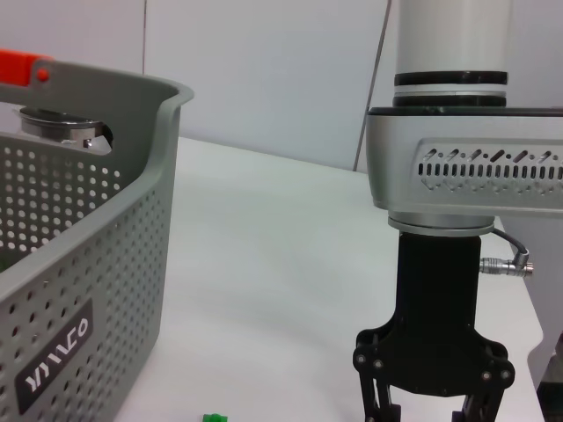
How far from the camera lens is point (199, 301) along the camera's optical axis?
469 millimetres

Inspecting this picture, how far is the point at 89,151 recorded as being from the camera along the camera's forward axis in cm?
40.3

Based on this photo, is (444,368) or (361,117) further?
(361,117)

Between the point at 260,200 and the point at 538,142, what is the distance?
495 mm

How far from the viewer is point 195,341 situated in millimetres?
417

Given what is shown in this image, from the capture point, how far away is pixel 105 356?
288mm

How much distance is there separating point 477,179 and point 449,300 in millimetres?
64

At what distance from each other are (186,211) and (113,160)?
24.6cm

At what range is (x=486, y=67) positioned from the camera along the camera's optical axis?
237 mm

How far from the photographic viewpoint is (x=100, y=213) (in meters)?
0.248

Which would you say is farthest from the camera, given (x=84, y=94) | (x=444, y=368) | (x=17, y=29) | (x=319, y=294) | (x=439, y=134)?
(x=17, y=29)

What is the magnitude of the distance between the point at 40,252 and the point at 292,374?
24.0 cm

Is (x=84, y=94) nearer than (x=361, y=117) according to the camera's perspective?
Yes

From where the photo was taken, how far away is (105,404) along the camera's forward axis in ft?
0.989

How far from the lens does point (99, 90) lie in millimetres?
380

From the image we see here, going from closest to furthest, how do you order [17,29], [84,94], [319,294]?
[84,94]
[319,294]
[17,29]

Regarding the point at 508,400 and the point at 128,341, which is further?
the point at 508,400

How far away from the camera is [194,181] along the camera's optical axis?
2.413 ft

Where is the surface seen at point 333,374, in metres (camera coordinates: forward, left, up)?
(0.404, -0.044, -0.120)

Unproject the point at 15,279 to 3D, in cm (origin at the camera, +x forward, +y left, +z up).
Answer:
(18.9, 9.1, -2.3)

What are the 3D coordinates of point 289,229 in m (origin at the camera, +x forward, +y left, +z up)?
(0.634, -0.017, -0.018)

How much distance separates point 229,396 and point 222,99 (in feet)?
2.017

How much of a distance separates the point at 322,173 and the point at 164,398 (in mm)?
537
